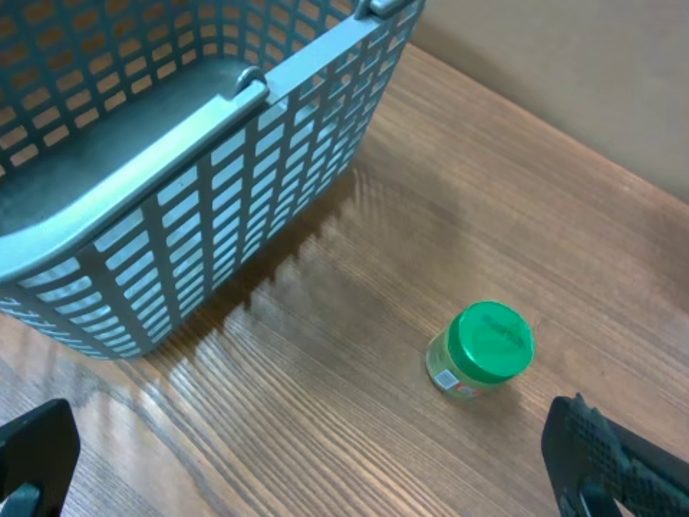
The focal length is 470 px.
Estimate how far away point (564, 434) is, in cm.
8.7
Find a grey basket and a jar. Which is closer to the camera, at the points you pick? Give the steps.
Grey basket: at (99, 138), depth ~ 50.9 cm
Jar: at (481, 351), depth ~ 37.5 cm
Compare the depths: 37.5 < 50.9
Closer to the camera: jar
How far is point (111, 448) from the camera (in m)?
0.383
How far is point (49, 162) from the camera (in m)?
0.485
